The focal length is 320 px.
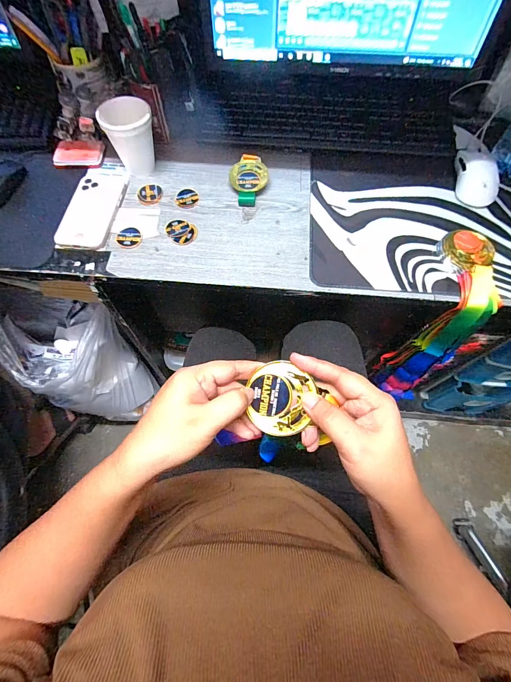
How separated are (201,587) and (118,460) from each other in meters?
0.108

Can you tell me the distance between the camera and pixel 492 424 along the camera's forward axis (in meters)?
1.014

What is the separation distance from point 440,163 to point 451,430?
2.623 feet

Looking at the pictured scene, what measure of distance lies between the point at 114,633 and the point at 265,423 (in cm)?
16.8

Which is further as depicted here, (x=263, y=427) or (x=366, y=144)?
(x=366, y=144)

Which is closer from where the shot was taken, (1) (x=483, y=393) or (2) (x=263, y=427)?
(2) (x=263, y=427)

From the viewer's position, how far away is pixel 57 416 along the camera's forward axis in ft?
2.928

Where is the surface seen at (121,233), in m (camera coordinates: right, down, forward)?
(-0.206, -0.164, 0.497)

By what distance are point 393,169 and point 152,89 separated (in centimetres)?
42.9

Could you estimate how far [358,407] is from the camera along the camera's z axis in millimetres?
264

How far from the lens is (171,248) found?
1.602 ft

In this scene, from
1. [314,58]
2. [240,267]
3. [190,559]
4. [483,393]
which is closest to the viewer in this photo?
[190,559]

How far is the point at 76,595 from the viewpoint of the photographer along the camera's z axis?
0.274 meters

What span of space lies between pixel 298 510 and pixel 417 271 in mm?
363

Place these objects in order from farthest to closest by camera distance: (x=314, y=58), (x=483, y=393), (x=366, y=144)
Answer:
1. (x=483, y=393)
2. (x=366, y=144)
3. (x=314, y=58)

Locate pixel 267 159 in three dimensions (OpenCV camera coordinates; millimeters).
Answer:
(22, -329, 589)

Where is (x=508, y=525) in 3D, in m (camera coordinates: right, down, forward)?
(0.718, 0.522, 0.921)

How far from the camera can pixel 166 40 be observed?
1.657 feet

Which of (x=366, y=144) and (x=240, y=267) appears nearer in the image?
(x=240, y=267)

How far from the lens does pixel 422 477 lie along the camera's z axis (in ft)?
3.182

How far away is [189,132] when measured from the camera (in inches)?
22.63

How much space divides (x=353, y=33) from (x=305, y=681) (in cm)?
75.6

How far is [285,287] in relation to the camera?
46.4cm
